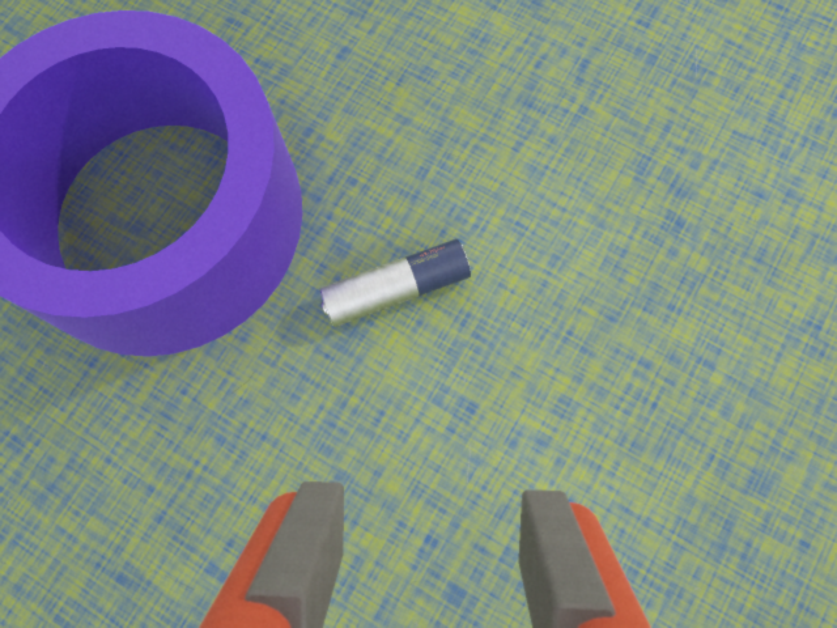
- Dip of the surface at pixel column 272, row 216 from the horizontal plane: 90°
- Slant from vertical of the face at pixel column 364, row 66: 90°
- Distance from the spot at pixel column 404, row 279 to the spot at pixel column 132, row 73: 11.5 cm
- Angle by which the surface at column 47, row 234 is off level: 90°
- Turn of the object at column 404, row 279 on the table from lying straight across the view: 20°
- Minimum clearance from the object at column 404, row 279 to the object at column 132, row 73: 1.6 cm
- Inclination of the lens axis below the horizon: 73°
